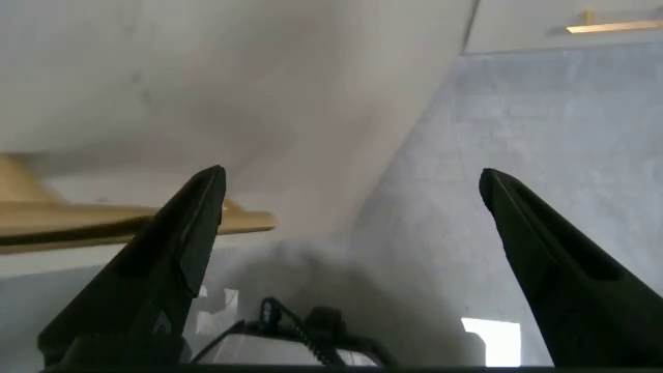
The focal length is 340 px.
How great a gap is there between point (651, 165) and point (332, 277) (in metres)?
0.651

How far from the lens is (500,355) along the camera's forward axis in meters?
0.646

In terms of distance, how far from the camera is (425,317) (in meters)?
0.692

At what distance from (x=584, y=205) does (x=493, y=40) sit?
1.188ft

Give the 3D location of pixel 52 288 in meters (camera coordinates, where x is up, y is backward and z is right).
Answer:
(-0.223, -0.727, -0.604)

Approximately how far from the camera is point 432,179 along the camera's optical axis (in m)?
0.725

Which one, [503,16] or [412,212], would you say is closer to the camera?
[503,16]

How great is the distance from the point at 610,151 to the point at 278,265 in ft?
2.365

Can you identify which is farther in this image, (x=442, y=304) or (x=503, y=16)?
(x=442, y=304)

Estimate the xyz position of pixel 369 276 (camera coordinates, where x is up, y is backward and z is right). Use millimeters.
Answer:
(-196, -734, 85)

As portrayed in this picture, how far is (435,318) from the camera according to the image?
0.686 m

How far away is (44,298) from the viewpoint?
712 mm

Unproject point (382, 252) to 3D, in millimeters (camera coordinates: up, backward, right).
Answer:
(-144, -732, 114)

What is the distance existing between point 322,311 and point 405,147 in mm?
386

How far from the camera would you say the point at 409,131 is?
29.57 inches

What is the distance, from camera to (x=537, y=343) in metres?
0.634

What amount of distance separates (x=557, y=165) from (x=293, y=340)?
594 millimetres

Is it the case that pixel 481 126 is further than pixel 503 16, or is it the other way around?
pixel 481 126

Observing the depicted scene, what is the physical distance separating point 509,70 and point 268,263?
680 mm

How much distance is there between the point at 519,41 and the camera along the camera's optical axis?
55.3cm

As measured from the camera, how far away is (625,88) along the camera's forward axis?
25.28 inches
